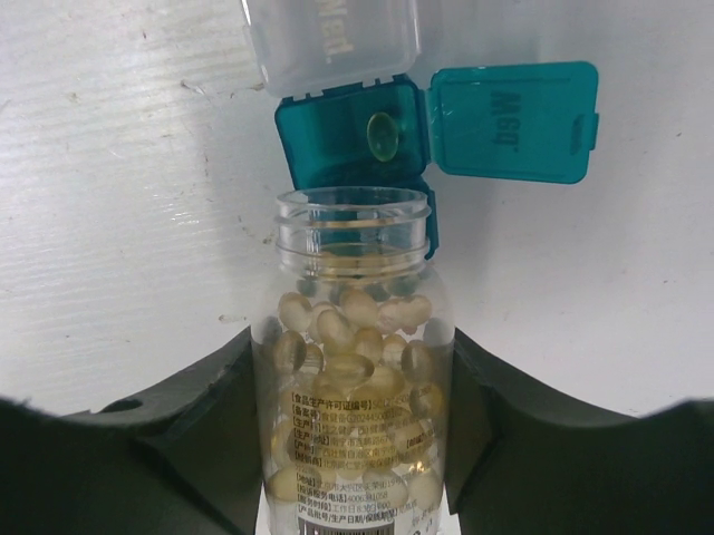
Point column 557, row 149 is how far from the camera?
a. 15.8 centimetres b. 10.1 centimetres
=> b
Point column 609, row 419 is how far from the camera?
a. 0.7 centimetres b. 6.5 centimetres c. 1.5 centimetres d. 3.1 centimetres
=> b
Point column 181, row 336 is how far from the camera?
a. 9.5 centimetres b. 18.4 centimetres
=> b
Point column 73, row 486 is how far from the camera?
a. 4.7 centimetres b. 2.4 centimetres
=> a
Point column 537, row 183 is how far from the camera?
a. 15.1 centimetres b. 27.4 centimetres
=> a
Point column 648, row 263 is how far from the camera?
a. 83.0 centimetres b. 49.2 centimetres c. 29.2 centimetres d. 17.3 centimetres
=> d
